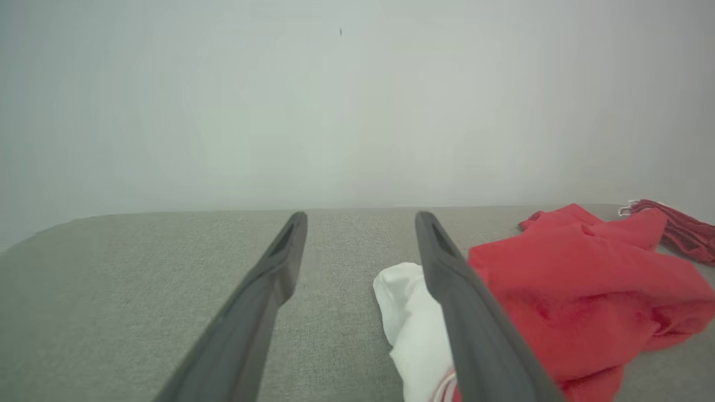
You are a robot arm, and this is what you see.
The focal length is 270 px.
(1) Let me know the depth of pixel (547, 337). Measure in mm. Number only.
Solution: 183
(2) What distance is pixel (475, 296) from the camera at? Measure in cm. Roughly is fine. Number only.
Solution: 7
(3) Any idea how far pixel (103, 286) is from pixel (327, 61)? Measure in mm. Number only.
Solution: 426
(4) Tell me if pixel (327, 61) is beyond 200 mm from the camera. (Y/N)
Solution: Y
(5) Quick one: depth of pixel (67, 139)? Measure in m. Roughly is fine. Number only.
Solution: 0.43
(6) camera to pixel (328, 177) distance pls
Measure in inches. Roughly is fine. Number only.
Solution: 21
